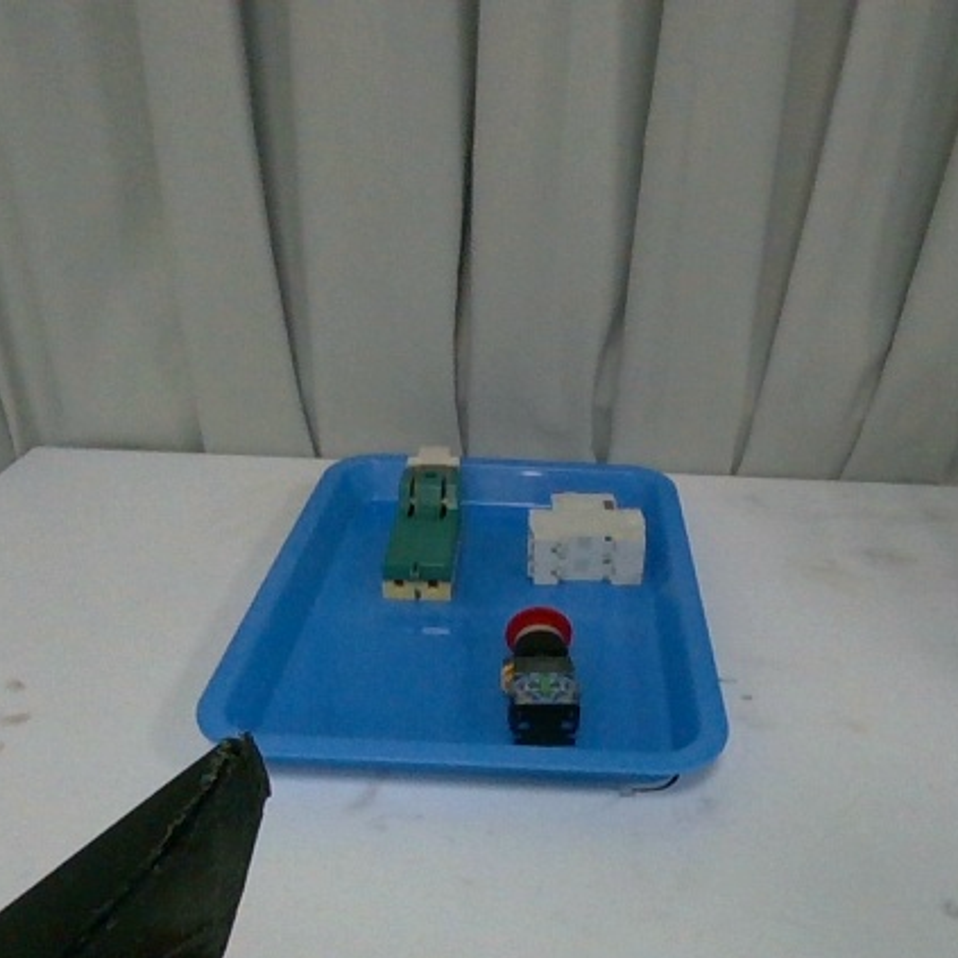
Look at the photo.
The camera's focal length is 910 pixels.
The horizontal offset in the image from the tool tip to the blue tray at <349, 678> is 4.5 in left.
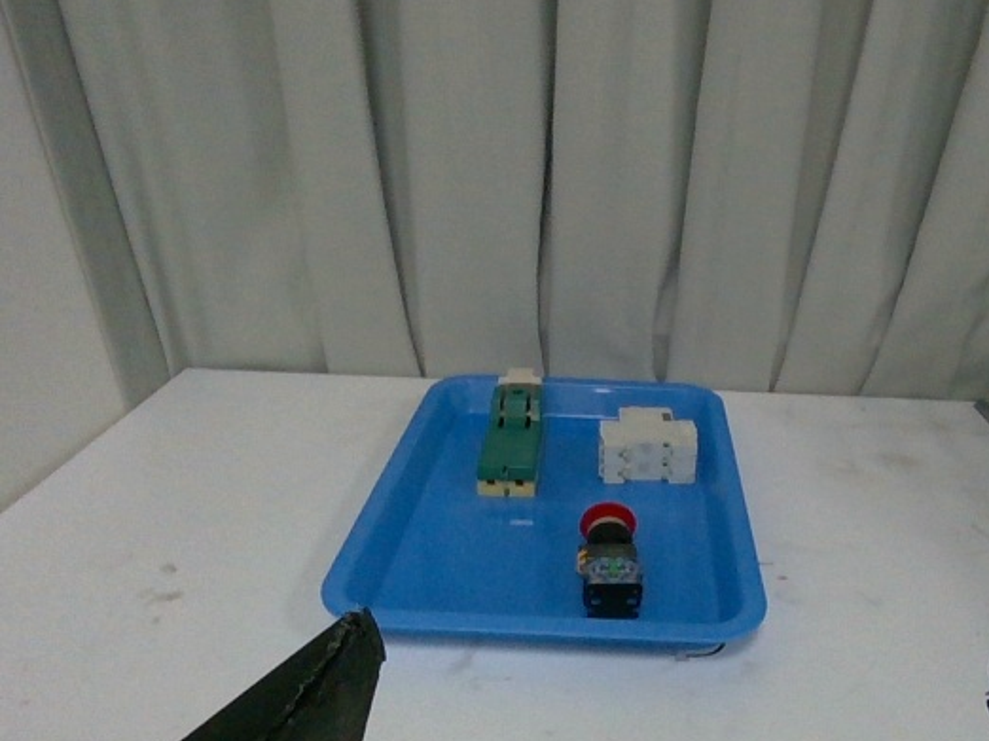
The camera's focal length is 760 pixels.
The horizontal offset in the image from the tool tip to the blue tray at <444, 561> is 4.7 in left.
